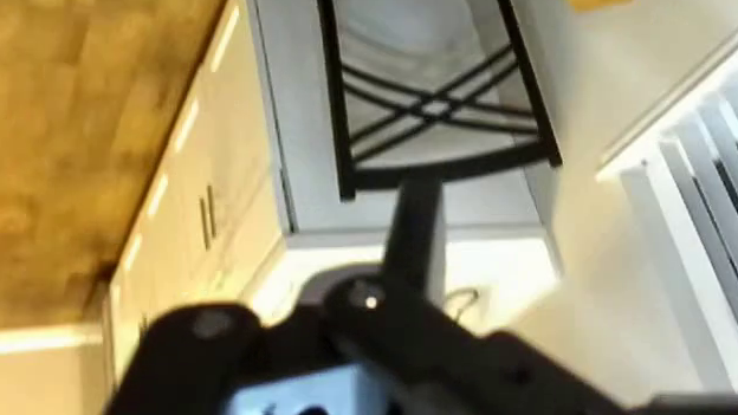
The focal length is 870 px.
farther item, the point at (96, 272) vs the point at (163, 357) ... the point at (96, 272)
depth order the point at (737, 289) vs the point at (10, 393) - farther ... the point at (10, 393)
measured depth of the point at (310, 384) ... 0.1 m
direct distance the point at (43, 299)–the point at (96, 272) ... 0.3 m
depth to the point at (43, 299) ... 3.9 m
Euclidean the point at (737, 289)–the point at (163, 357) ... 1.5 m
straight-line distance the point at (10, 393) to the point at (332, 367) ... 4.3 m
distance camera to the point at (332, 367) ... 0.1 m
